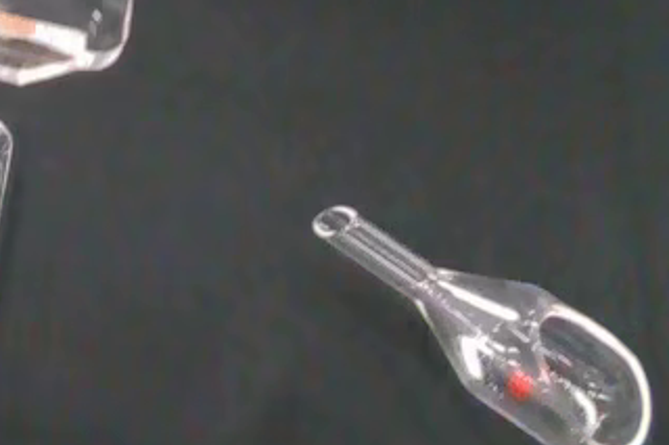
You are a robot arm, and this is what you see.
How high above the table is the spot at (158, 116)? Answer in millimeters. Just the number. 0
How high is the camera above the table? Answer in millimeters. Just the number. 322
